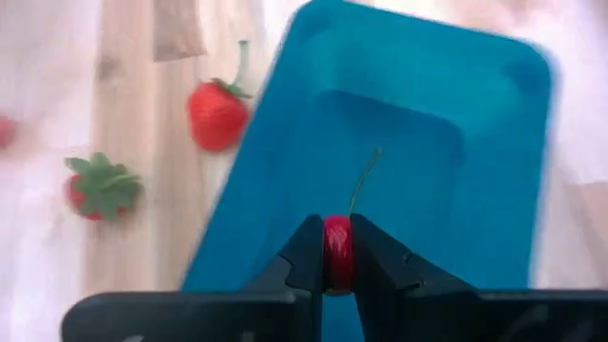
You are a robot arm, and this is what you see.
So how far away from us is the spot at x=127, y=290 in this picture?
around 0.182 meters

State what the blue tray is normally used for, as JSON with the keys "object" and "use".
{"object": "blue tray", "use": "holding or carrying items"}

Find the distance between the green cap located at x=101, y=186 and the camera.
around 0.176 meters

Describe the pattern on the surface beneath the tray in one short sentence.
The surface has a pale, wood-like pattern of light brown and whitish planks.

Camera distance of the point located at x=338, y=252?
around 0.090 meters

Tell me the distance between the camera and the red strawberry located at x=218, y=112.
around 0.179 meters

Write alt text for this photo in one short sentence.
A black gripper holds a small red fruit with a green stem over a blue tray, with strawberries lying nearby.

